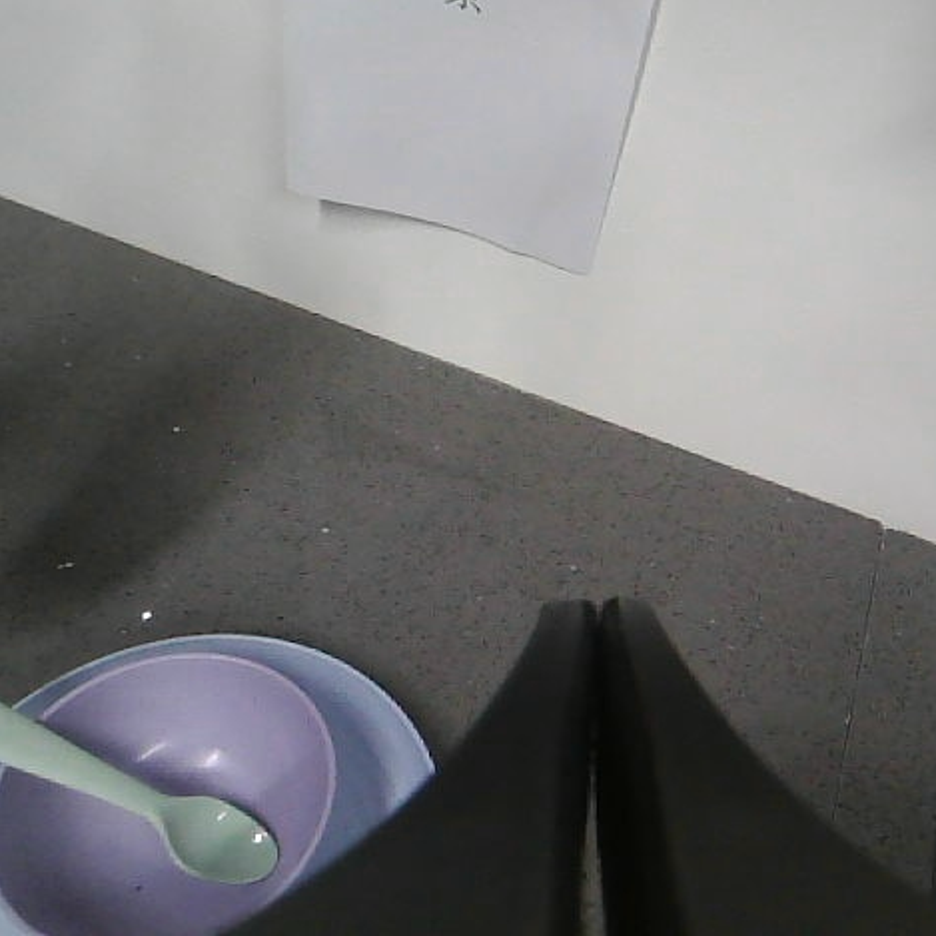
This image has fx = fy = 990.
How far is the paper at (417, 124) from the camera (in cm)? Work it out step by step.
Physical size ≈ 21.4 cm
Edge pixels: (288, 124), (625, 124)
Size in pixels = 625 - 288 = 337 px
Distance = focal length · physical size / size in pixels = 990 · 21.4 / 337 = 62.9 cm
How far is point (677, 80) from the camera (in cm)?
54.4
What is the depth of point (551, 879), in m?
0.063
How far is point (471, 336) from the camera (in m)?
0.706
